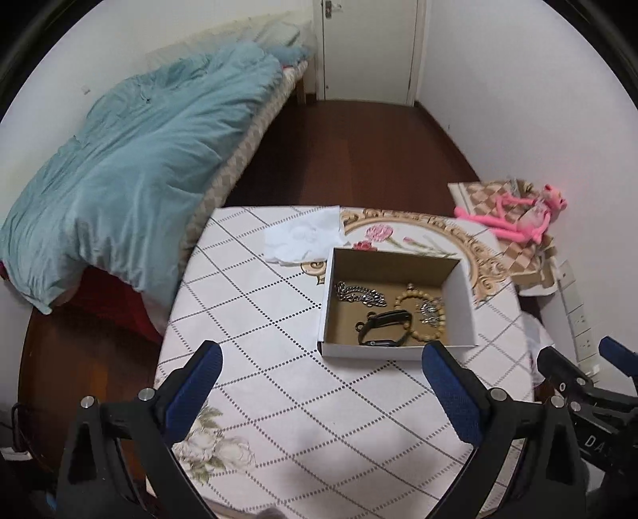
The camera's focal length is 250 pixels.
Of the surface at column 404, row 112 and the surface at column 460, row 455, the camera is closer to the surface at column 460, row 455.
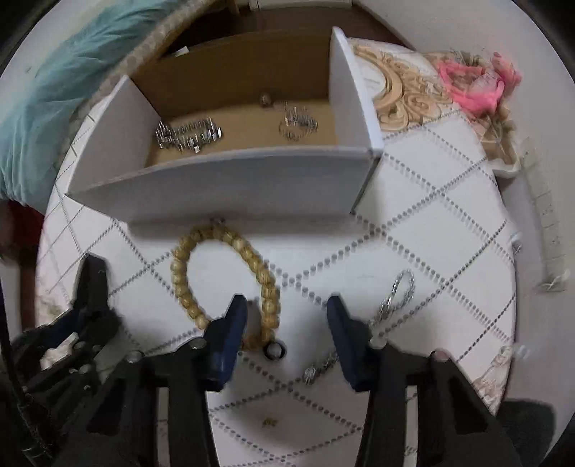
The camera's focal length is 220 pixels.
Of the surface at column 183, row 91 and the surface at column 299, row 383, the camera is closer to the surface at column 299, row 383.
